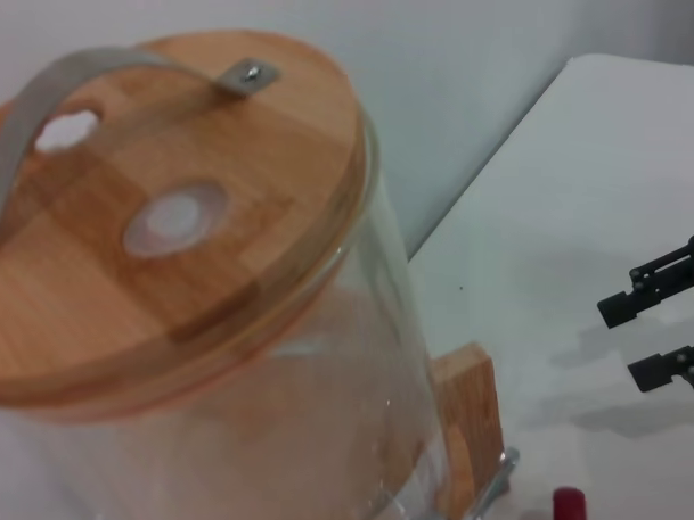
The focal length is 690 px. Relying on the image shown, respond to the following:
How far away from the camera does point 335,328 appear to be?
0.676 feet

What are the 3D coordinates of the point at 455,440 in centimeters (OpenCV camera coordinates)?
(5.6, 9.4, 35.9)

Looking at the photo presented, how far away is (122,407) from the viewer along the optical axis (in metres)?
0.172

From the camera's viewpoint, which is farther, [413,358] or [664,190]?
[664,190]

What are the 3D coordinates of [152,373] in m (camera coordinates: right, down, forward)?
(-0.046, 0.027, 0.163)

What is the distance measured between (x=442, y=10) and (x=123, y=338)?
18.29 inches

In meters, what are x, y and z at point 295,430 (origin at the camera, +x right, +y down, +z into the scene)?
(-0.016, 0.052, 0.212)

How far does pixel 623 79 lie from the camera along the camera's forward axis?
714mm

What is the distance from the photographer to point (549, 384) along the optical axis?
489 mm

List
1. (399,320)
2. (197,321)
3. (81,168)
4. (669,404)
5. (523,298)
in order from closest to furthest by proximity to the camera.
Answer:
(197,321) → (81,168) → (399,320) → (669,404) → (523,298)

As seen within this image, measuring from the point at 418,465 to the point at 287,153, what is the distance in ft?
0.495

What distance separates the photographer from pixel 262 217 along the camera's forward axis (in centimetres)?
17.8

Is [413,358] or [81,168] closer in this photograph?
[81,168]

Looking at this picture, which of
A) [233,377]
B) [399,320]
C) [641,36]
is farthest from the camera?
[641,36]

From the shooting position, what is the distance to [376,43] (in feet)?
1.634

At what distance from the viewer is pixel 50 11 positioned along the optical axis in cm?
29.9

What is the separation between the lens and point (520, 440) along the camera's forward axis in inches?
18.31

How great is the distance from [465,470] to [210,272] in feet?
0.745

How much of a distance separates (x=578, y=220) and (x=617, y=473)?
0.231m

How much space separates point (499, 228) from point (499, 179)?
0.067 m

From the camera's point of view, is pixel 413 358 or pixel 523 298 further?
pixel 523 298

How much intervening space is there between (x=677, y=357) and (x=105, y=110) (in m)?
0.314

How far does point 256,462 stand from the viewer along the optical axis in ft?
0.690
